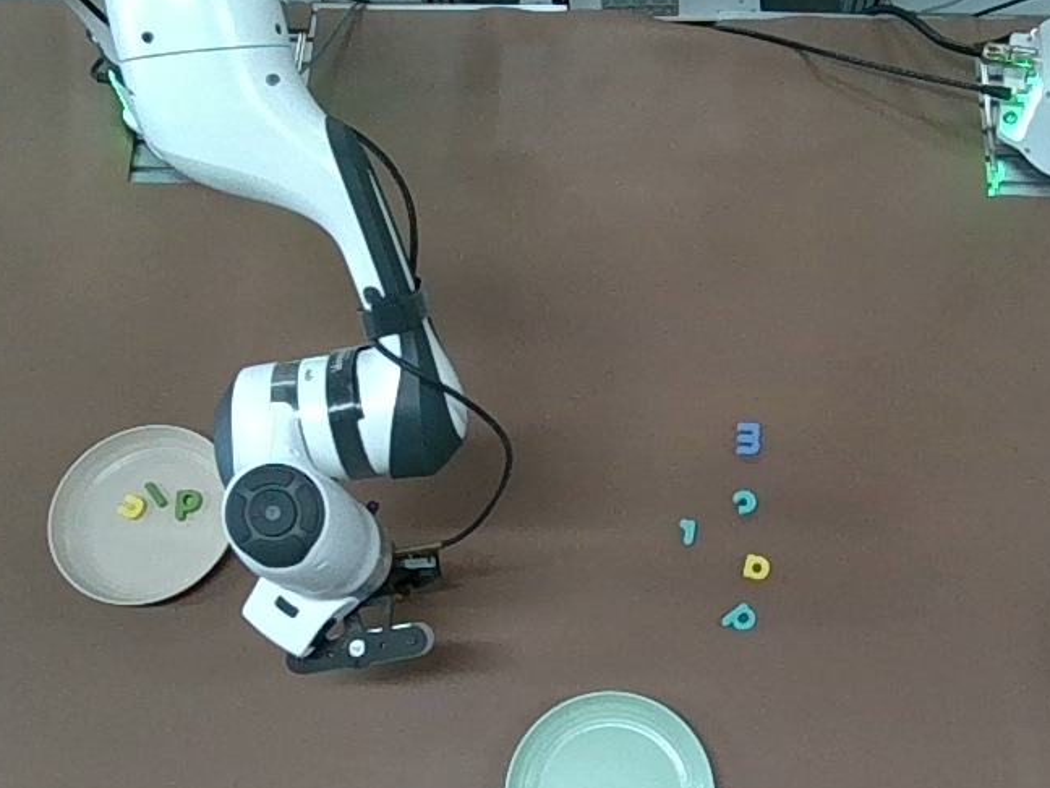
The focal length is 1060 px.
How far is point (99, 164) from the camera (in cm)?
126.9
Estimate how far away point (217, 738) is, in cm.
104.8
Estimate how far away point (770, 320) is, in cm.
120.1
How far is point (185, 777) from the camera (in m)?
1.04
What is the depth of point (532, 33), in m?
1.32
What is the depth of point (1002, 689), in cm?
106.5
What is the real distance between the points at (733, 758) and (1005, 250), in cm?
67.2
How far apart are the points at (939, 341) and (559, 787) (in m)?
0.65
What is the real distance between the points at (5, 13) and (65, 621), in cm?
82.0
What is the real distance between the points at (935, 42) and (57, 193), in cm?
108.4
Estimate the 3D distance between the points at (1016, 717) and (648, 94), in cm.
84.4
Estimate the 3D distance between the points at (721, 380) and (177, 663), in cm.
64.8
